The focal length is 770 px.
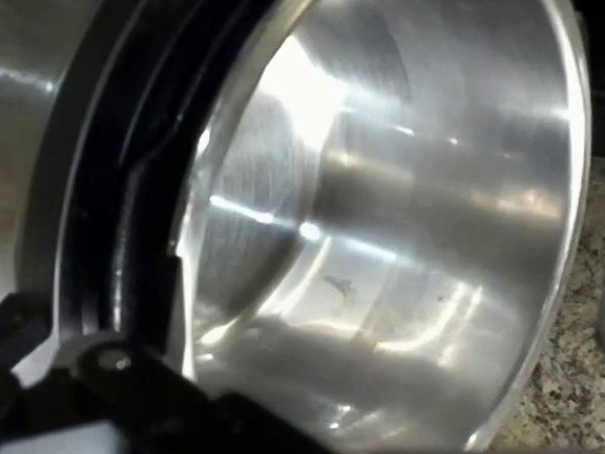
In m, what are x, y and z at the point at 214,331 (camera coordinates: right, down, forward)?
(-0.040, 0.047, 0.345)

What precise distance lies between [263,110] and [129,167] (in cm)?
16.5

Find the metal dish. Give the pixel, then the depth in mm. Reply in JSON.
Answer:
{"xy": [407, 189], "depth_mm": 337}

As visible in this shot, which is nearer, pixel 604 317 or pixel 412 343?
pixel 604 317

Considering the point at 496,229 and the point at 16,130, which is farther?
the point at 496,229

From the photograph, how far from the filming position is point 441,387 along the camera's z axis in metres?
0.31

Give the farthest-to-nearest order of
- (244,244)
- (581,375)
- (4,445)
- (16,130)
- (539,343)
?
1. (581,375)
2. (244,244)
3. (539,343)
4. (16,130)
5. (4,445)

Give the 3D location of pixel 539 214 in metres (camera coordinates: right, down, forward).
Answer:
(0.092, -0.005, 0.309)

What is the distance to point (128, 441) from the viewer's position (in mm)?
101

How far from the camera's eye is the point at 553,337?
1.723ft

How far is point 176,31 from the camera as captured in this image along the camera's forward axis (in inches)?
7.03

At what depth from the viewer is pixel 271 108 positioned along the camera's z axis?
33.5cm

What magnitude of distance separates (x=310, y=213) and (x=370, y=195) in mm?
31

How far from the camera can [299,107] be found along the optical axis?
1.123ft

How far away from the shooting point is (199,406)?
0.321 feet

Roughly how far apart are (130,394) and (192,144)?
78 millimetres

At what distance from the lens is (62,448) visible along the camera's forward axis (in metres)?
0.11

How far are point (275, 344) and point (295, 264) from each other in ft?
0.13
